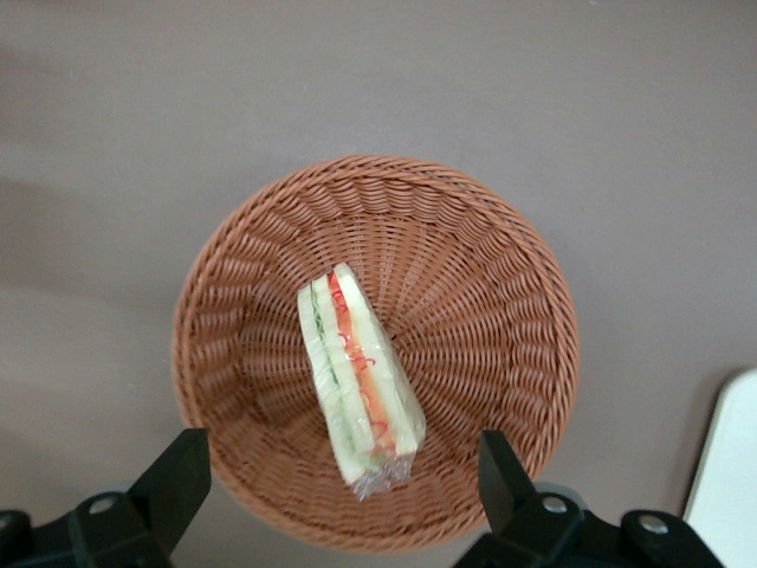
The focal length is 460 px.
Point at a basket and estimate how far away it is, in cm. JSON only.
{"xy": [496, 309], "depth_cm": 36.6}
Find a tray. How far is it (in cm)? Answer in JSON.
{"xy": [731, 472], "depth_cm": 39.2}
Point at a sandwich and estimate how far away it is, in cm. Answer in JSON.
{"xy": [358, 379], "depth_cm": 28.5}
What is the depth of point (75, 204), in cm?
36.9
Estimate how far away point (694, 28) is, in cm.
35.7
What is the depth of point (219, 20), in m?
0.354
